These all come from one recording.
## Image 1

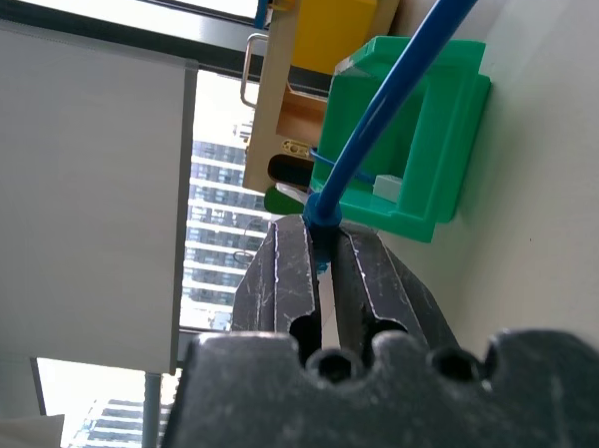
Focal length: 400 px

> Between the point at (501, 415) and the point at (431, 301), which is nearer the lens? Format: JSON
{"estimate": "point at (501, 415)"}
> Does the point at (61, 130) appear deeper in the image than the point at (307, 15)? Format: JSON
{"estimate": true}
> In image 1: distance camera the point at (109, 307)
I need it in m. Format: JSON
{"estimate_m": 1.156}
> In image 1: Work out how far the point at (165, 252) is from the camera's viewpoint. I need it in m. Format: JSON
{"estimate_m": 1.060}
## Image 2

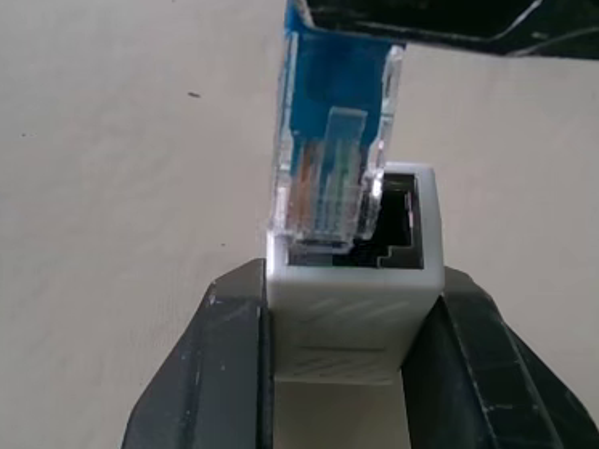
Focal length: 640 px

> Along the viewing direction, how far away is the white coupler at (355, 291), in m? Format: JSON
{"estimate_m": 0.076}
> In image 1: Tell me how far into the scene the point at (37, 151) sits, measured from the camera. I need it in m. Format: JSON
{"estimate_m": 0.951}
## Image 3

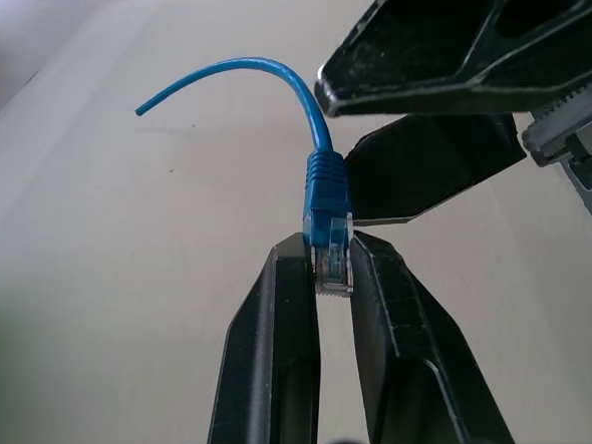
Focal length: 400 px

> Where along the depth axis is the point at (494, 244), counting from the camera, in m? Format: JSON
{"estimate_m": 0.211}
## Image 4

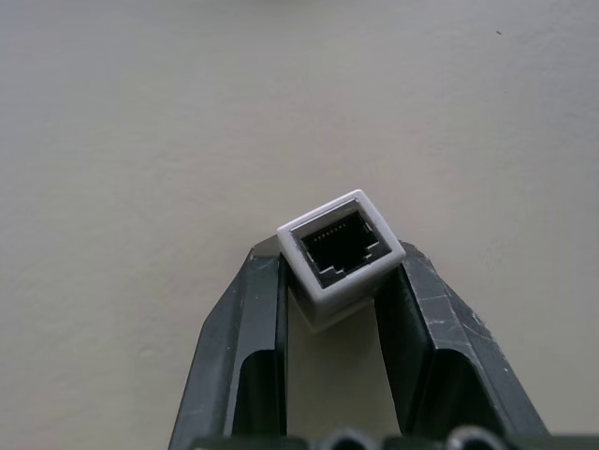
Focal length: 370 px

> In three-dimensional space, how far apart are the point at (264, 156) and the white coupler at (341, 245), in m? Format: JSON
{"estimate_m": 0.050}
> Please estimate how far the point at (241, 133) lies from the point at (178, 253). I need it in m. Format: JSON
{"estimate_m": 0.045}
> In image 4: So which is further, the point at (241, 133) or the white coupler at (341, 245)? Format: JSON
{"estimate": "point at (241, 133)"}
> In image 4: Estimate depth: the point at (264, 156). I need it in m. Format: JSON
{"estimate_m": 0.121}
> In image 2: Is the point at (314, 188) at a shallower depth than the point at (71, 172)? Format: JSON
{"estimate": true}
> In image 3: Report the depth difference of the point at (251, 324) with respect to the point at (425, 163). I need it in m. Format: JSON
{"estimate_m": -0.052}
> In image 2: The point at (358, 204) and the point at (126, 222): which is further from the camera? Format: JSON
{"estimate": "point at (126, 222)"}
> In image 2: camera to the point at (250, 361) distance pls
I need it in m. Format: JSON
{"estimate_m": 0.068}
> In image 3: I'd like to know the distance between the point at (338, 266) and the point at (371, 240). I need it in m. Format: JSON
{"estimate_m": 0.010}
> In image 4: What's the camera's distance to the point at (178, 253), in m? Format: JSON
{"estimate_m": 0.108}
